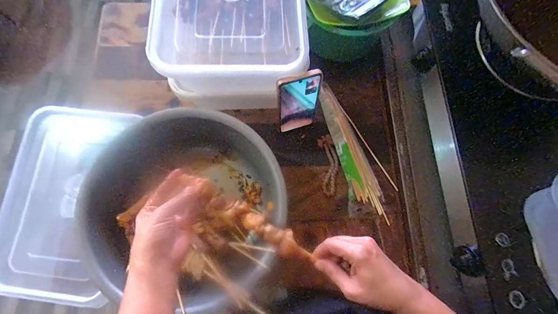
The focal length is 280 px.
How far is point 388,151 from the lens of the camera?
0.591 meters

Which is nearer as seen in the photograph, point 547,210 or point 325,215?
point 547,210

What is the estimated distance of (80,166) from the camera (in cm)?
60.1

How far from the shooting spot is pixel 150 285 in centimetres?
30.9

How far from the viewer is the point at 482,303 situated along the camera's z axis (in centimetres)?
45.7

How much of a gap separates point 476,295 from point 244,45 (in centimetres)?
59.0

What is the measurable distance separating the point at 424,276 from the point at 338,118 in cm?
33.5

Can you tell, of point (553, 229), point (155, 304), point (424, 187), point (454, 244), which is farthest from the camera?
point (424, 187)

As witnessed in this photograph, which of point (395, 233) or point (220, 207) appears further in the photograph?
point (395, 233)

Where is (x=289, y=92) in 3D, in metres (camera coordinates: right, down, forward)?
(0.018, -0.109, 0.471)

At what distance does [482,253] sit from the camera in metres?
0.460

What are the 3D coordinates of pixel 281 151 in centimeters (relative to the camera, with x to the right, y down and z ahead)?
(0.5, -1.2, 60.4)

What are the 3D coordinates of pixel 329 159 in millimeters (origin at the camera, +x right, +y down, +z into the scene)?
(106, 5, 582)

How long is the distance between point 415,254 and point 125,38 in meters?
0.784

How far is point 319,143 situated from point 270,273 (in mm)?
288

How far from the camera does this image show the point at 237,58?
1.722 ft

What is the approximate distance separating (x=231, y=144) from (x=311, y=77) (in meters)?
0.215

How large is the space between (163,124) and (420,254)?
543mm

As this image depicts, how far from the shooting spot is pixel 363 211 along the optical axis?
1.806 ft

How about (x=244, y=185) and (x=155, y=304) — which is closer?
(x=155, y=304)

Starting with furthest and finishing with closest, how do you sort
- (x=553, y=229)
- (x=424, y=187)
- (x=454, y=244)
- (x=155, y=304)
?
(x=424, y=187)
(x=454, y=244)
(x=553, y=229)
(x=155, y=304)

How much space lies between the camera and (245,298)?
0.397 m

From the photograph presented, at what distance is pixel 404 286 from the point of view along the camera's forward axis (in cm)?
31.1
